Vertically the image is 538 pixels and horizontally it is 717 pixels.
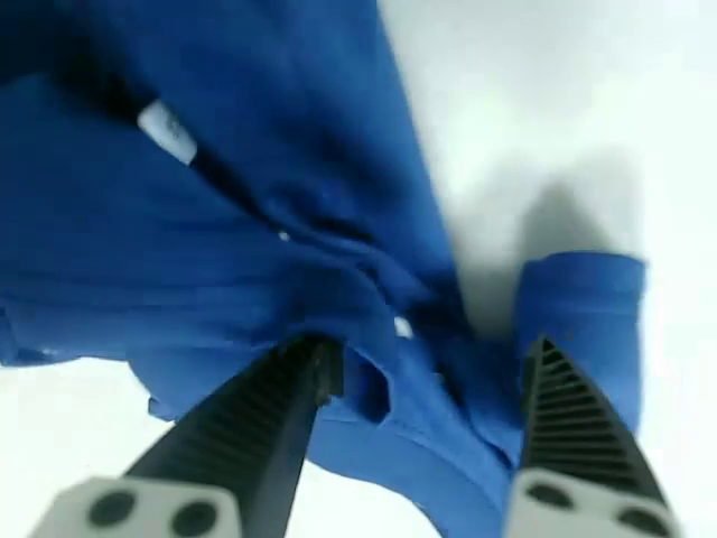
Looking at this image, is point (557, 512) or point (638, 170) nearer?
point (557, 512)

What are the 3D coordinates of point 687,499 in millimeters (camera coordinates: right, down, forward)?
(154, 112, 245)

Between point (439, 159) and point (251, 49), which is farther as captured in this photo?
point (439, 159)

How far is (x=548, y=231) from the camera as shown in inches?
7.22

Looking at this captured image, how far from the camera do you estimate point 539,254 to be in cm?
18.5

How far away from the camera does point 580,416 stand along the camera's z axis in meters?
0.098

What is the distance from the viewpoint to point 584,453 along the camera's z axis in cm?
8.7

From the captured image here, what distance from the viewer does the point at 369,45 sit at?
143mm

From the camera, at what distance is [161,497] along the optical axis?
7.4 cm

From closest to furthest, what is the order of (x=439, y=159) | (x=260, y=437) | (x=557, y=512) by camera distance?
1. (x=557, y=512)
2. (x=260, y=437)
3. (x=439, y=159)

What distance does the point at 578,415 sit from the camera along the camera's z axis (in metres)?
0.098

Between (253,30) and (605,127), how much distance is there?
0.118 meters

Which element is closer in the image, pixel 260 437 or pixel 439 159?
pixel 260 437

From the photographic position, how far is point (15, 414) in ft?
0.614

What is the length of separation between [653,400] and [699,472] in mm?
56

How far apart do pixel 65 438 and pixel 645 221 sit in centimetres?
23.3

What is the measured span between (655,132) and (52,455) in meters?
0.252

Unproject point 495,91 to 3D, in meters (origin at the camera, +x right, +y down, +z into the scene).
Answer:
(0.040, -0.057, 0.163)

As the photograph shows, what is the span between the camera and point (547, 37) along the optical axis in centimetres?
15.9

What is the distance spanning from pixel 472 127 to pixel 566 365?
0.086 metres

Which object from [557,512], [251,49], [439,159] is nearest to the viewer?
[557,512]

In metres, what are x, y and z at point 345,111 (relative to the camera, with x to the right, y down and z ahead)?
(-0.007, -0.044, 0.142)

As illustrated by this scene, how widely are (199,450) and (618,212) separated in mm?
162
